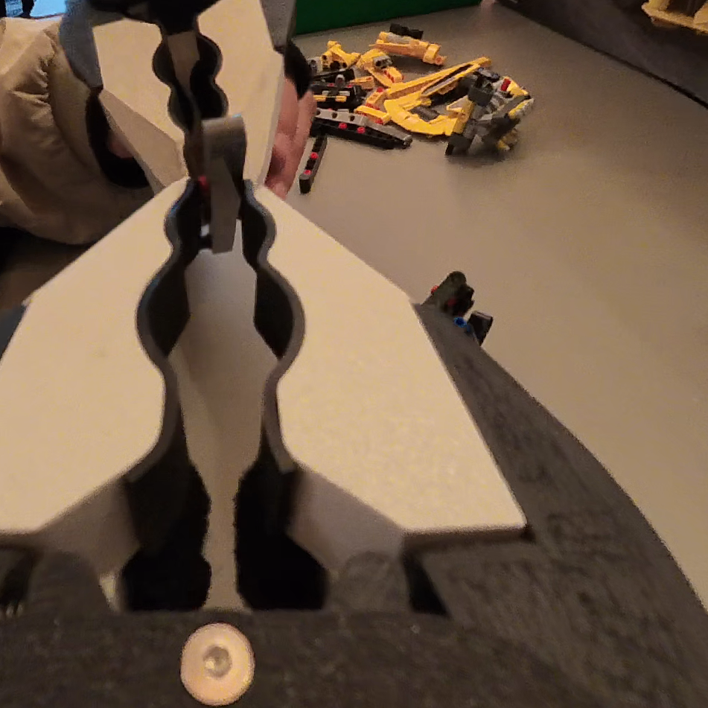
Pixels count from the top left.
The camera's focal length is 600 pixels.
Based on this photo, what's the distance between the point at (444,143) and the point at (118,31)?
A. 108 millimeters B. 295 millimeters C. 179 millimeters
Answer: B.
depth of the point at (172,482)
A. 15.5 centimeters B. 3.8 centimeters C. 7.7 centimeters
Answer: C.
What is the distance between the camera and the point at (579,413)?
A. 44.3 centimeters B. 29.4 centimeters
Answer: B.
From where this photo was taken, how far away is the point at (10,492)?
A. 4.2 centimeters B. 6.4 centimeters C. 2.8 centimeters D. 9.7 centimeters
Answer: B.
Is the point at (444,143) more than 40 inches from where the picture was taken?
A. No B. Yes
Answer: A.
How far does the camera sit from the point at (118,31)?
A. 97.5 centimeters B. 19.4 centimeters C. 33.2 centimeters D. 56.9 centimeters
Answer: B.
